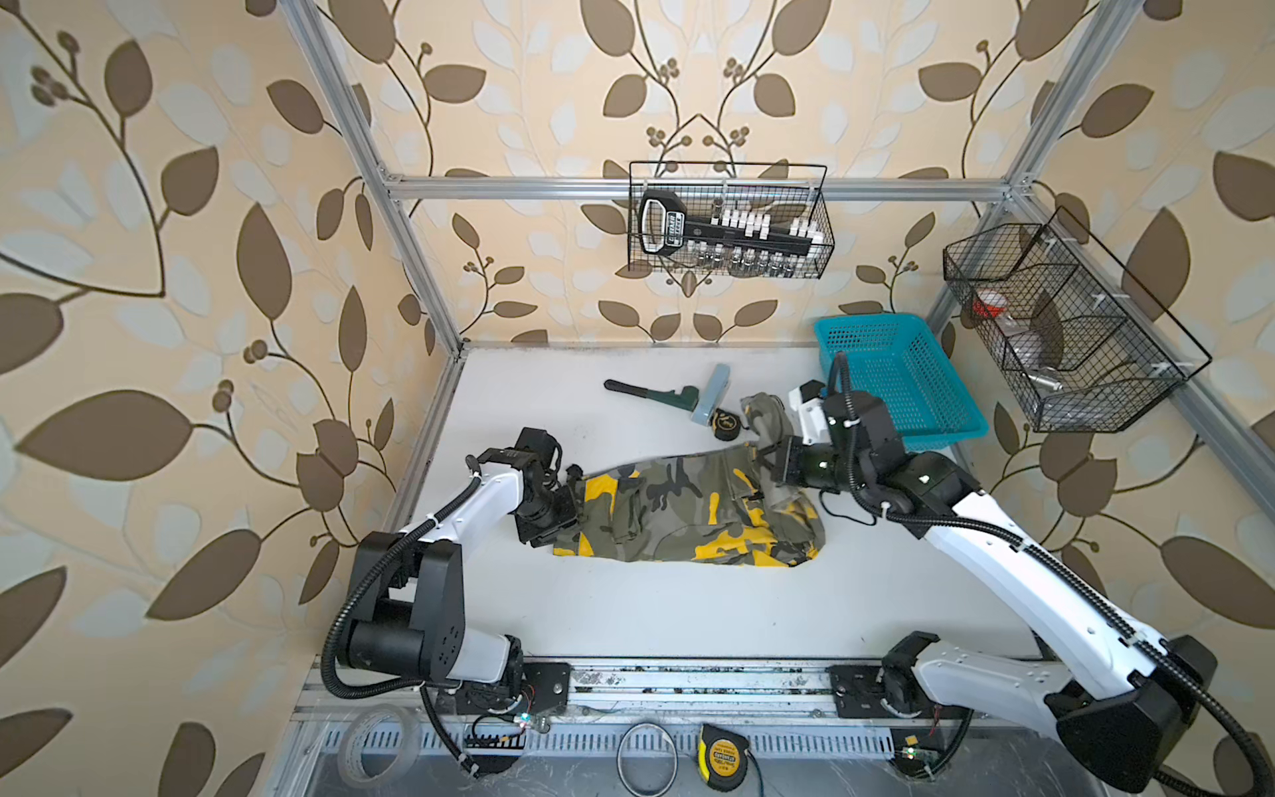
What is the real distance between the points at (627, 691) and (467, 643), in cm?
33.4
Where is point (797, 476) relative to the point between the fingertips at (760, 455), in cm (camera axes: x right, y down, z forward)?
2.9, 1.5, -9.8
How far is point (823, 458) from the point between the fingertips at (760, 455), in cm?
13.8
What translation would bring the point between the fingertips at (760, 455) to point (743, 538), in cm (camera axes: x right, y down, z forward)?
-0.3, 16.3, 12.8
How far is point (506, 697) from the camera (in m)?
0.69
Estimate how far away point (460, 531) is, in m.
0.50
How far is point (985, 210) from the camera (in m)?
0.98
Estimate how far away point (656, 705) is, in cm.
74.5
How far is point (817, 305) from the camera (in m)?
1.18
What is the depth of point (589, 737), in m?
0.72
